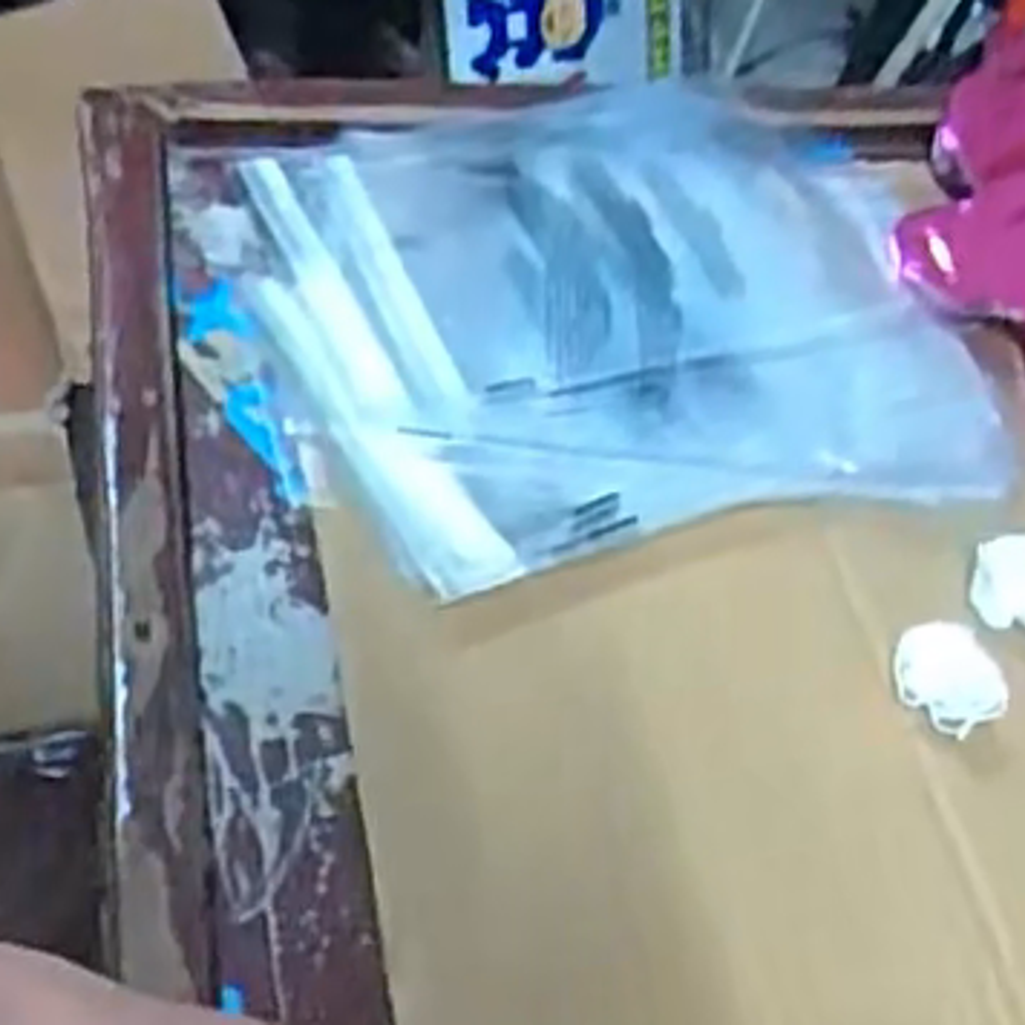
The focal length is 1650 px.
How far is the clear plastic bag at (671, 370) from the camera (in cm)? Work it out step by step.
Edge pixels: (257, 327), (896, 210)
Physical size: about 19.7 cm
Size in the image = sqrt((896 - 257)^2 + (327 - 210)^2) = 650 px
Distance from the camera = focal length * physical size / size in the image = 1650 * 19.7 / 650 = 50.0 cm
